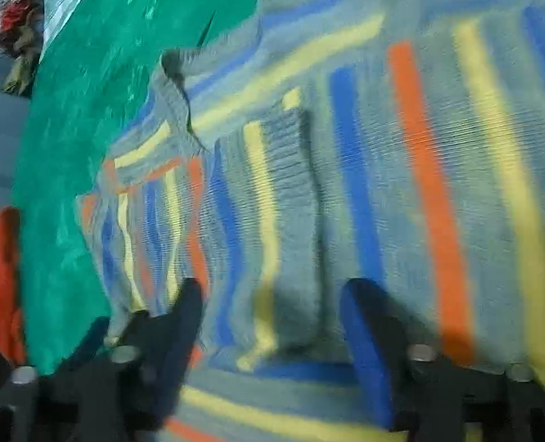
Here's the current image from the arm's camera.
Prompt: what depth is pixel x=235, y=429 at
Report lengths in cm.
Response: 15 cm

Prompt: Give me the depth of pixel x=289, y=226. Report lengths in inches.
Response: 6 in

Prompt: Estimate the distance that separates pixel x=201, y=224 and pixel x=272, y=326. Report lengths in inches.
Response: 3 in

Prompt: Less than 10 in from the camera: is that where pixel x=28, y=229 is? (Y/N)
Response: N

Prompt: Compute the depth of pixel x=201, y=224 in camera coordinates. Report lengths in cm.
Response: 18 cm

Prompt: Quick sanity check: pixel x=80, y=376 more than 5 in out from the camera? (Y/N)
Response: N

